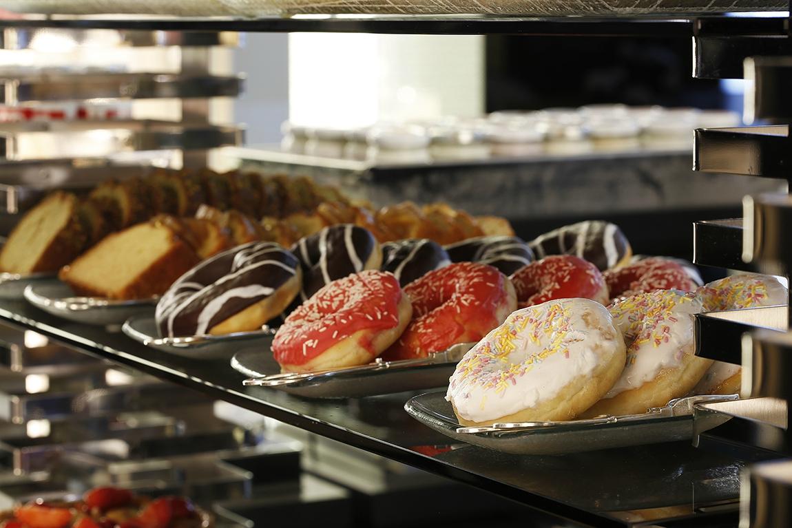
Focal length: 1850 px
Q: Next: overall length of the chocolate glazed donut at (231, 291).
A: It's 9.6cm long.
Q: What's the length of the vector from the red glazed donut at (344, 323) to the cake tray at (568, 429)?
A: About 19.2cm.
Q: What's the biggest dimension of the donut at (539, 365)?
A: close to 9.0cm
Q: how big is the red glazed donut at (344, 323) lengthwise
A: Probably 8.1cm.
